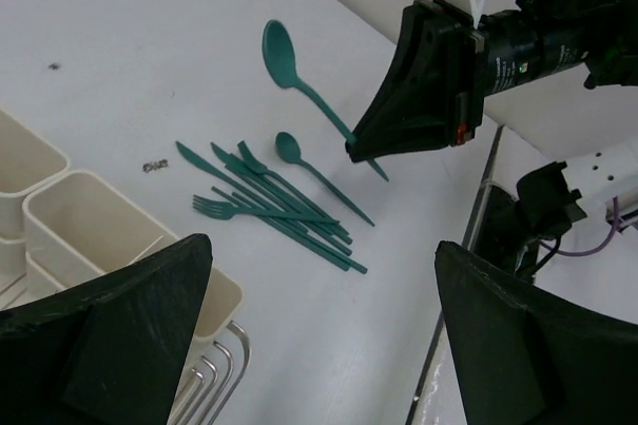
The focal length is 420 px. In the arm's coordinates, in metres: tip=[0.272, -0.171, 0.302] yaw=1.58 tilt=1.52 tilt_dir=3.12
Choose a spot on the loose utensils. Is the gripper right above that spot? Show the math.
Loose utensils: at (279, 213)
Spot straight below the gripper: (198, 395)
Gap right in the image ≈ 0.055 m
Gap up in the image ≈ 0.207 m
Image right, in the arm's axes = (cos(yaw), sin(yaw)) = (cos(1.58), sin(1.58)) = (-0.009, 1.000)
Image up, in the arm's axes = (-sin(yaw), cos(yaw)) = (-1.000, -0.009)
Move = gap right * image right + gap up * image up = 0.055 * (-0.009, 1.000) + 0.207 * (-1.000, -0.009) = (-0.207, 0.053) m
Target = tip + move = (0.272, -0.171) + (-0.207, 0.053) = (0.065, -0.118) m
Distance to move = sqrt((-0.207)^2 + 0.053^2) = 0.214 m
Lined up (within 0.02 m)? 0.214 >= 0.02, so no
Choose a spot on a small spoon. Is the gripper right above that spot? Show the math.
Small spoon: at (287, 145)
Spot straight below the gripper: (198, 395)
Gap right in the image ≈ 0.053 m
Gap up in the image ≈ 0.312 m
Image right, in the arm's axes = (cos(yaw), sin(yaw)) = (cos(1.58), sin(1.58)) = (-0.009, 1.000)
Image up, in the arm's axes = (-sin(yaw), cos(yaw)) = (-1.000, -0.009)
Move = gap right * image right + gap up * image up = 0.053 * (-0.009, 1.000) + 0.312 * (-1.000, -0.009) = (-0.312, 0.050) m
Target = tip + move = (0.272, -0.171) + (-0.312, 0.050) = (-0.040, -0.121) m
Distance to move = sqrt((-0.312)^2 + 0.050^2) = 0.316 m
Lined up (within 0.02 m)? 0.316 >= 0.02, so no
